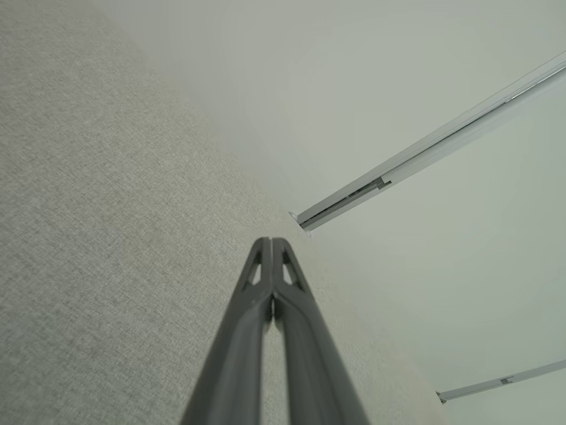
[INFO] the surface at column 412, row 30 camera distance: 62 centimetres
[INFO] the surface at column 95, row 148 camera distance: 22 centimetres
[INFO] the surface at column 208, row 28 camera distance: 67 centimetres
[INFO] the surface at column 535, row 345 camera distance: 101 centimetres
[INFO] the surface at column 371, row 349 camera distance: 43 centimetres
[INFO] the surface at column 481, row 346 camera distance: 104 centimetres
